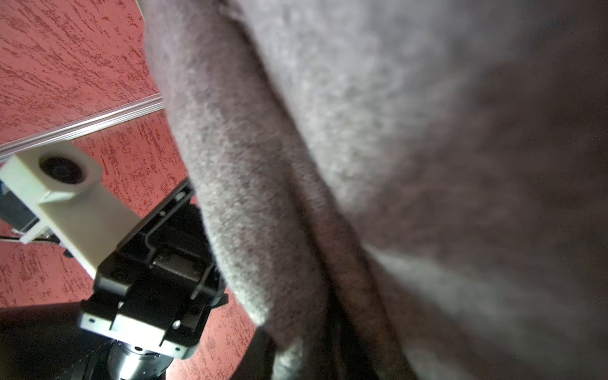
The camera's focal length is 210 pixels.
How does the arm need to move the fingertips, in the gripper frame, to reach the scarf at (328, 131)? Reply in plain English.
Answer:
It's 0.6 centimetres to the right, 7.6 centimetres up and 1.2 centimetres back.
